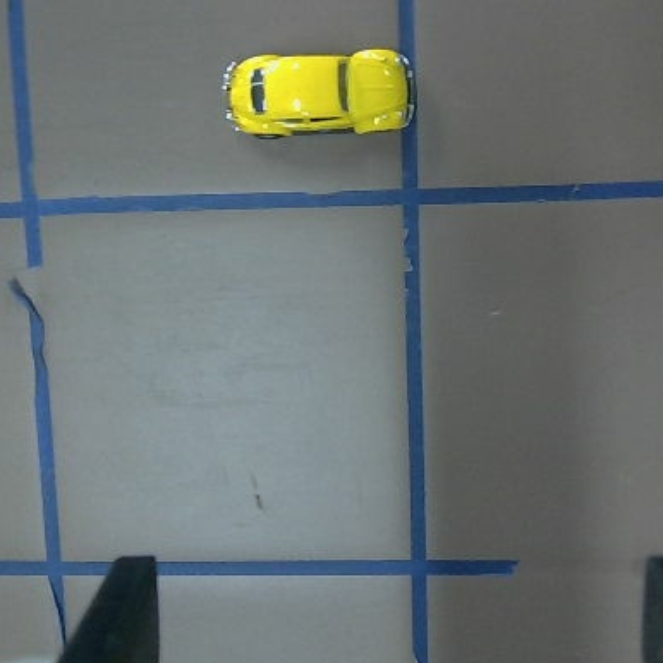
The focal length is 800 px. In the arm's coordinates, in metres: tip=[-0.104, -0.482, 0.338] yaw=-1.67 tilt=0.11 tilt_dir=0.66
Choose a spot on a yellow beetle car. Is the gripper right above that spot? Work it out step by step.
Yellow beetle car: at (280, 97)
Where the gripper would land: (399, 361)
Error right in the image ≈ -0.064 m
Error up in the image ≈ 0.158 m
Image right, in the arm's axes = (cos(yaw), sin(yaw)) = (cos(-1.67), sin(-1.67)) = (-0.099, -0.995)
Image up, in the arm's axes = (-sin(yaw), cos(yaw)) = (0.995, -0.099)
Move = error right × image right + error up × image up = -0.064 × (-0.099, -0.995) + 0.158 × (0.995, -0.099) = (0.164, 0.048) m
New position = tip + move = (-0.104, -0.482) + (0.164, 0.048) = (0.060, -0.434) m
Distance to move = √(0.164² + 0.048²) = 0.171 m
Lined up (within 0.02 m)? 0.171 ≥ 0.02, so no
